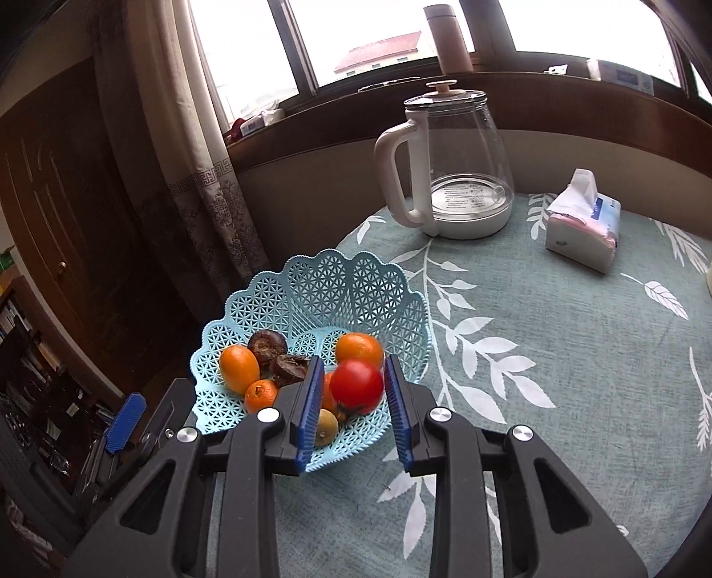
Prompt: Report the depth value at the spot at 226,420.
Response: I'd say 19.5 centimetres.

Prompt: What is the distance between the camera and the spot at 134,258?
Response: That's 119.4 centimetres.

Prompt: Depth reading at the spot at 190,286?
Response: 133.2 centimetres.

Prompt: Which sits further from the lens, the spot at 531,268 or the spot at 490,439?
Response: That's the spot at 531,268.

Prompt: Distance from camera: which is greater, the spot at 364,71 or the spot at 493,413?
Response: The spot at 364,71 is more distant.

Prompt: What is the true 3D distance from the spot at 226,420 to the spot at 490,439?
Response: About 20.6 centimetres.

Prompt: Please compute the straight-line distance between the spot at 493,413 and the spot at 134,258.
Response: 173.3 centimetres

